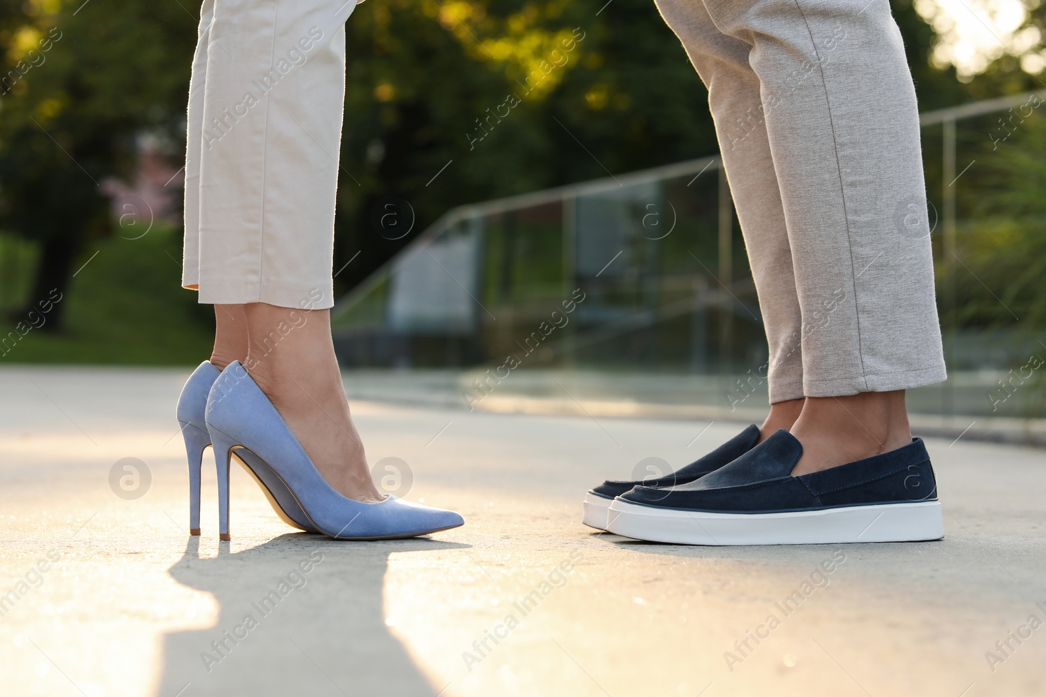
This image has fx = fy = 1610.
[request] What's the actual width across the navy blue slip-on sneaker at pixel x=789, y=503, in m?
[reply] The navy blue slip-on sneaker at pixel x=789, y=503: about 0.100 metres.
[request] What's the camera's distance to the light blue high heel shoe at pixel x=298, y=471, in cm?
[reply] I'd say 141.0 centimetres.
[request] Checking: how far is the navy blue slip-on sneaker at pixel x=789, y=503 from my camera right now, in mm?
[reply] It's 1413 millimetres away.
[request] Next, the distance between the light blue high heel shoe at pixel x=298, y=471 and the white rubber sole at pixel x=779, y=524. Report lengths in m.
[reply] About 0.424 metres apart.
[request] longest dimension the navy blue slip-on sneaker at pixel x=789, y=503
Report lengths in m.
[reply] My estimate is 0.289 metres.
